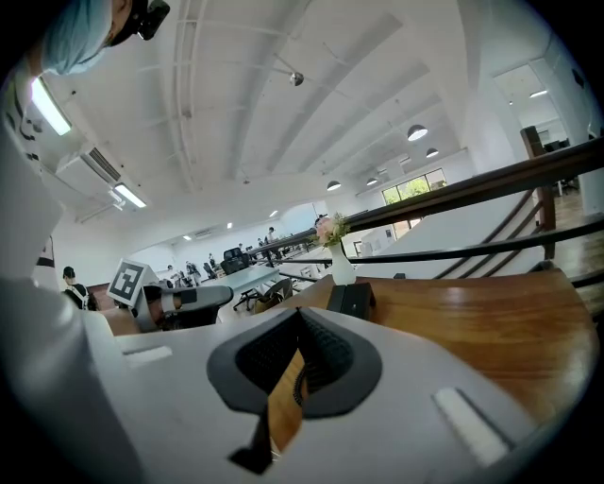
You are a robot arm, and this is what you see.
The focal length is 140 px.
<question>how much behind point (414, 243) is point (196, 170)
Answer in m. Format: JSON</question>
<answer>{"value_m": 1.7}</answer>
